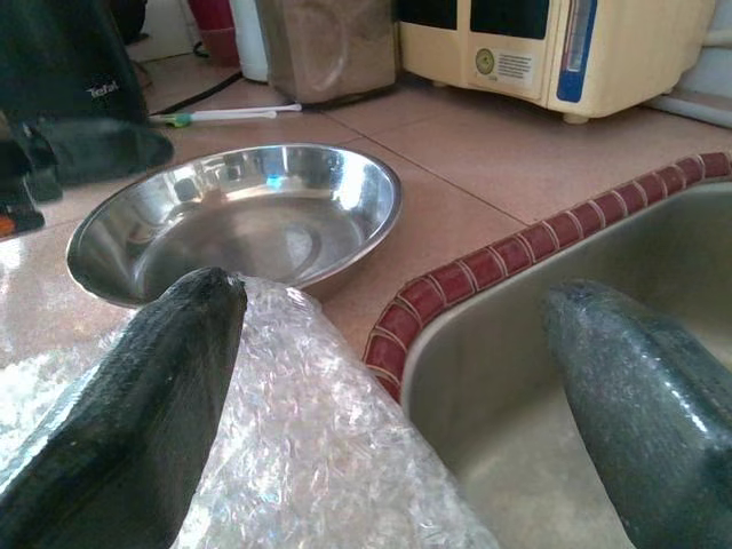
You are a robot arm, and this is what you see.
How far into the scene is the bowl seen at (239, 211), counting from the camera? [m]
Roughly 0.298 m
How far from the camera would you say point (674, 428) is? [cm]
Roughly 6.1 cm
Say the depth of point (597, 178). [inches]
Roughly 11.4 in
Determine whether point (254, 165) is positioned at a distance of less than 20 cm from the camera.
No
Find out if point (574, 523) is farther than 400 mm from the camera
No
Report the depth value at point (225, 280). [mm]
Roughly 94 mm
